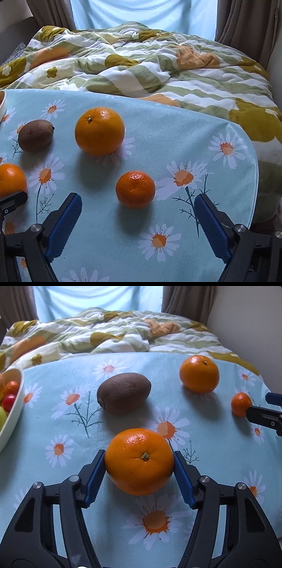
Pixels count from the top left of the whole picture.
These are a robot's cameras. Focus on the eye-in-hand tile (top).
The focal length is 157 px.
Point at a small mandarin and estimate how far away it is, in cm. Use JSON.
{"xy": [135, 189], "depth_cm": 13.7}
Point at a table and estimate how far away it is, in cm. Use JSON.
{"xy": [200, 137], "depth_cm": 19.4}
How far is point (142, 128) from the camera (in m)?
0.208
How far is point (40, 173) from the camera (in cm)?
18.8
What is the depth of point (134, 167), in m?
0.182
